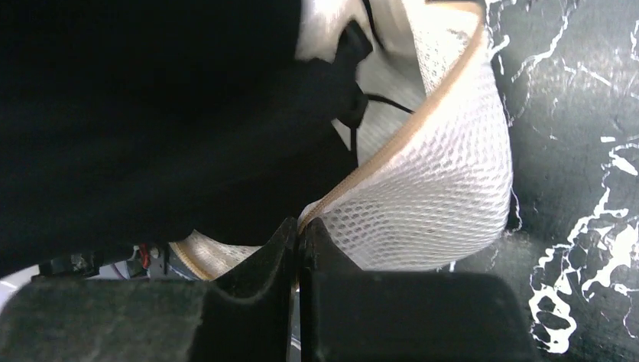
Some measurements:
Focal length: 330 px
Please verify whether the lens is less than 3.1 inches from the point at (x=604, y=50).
nope
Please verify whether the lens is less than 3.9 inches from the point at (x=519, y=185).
nope
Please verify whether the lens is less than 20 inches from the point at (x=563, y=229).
yep
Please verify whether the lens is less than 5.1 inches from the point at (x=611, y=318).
nope
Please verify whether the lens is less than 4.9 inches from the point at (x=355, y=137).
nope
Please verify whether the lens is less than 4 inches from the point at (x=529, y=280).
nope
